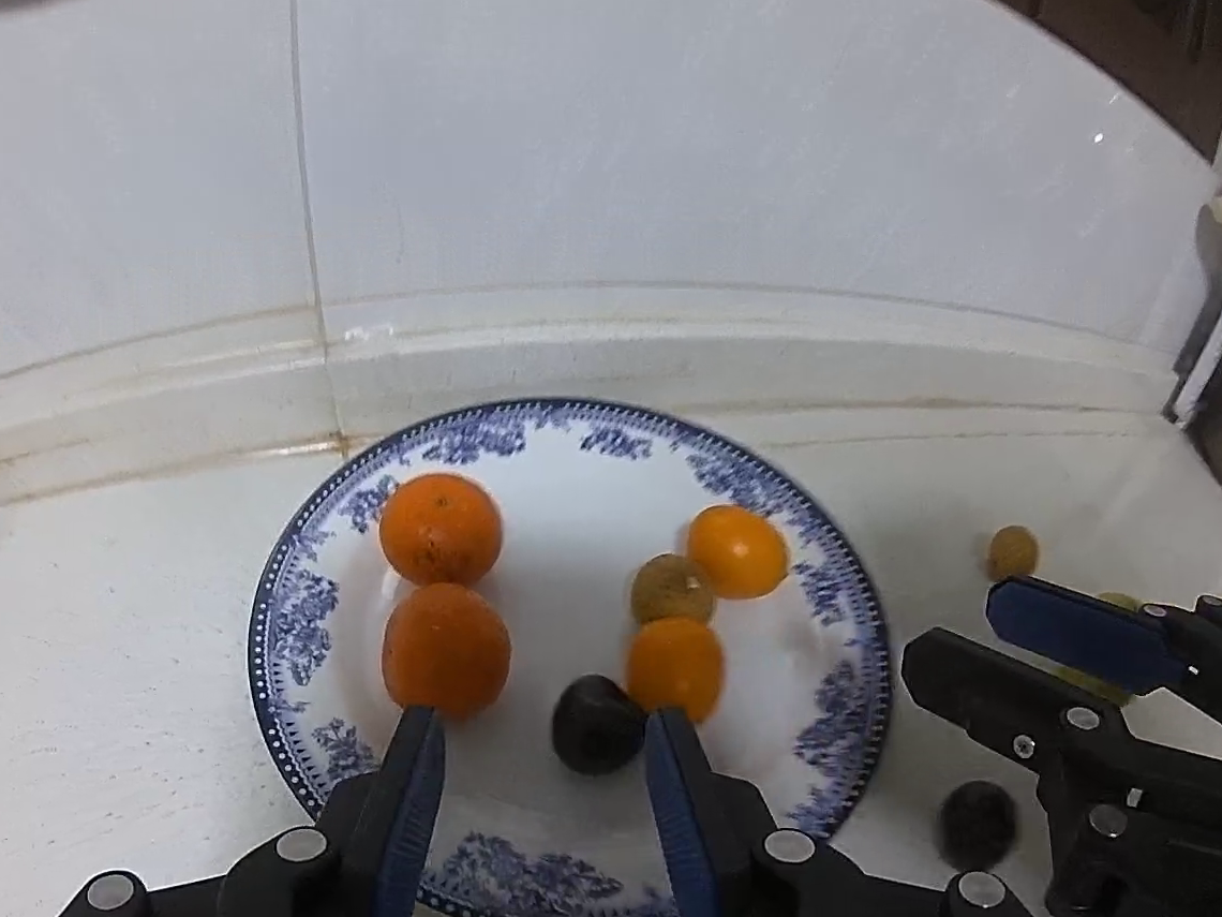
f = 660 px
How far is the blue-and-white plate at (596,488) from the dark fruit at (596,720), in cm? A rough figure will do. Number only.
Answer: 12
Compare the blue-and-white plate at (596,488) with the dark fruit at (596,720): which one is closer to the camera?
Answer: dark fruit
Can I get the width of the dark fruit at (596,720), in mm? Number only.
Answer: 26
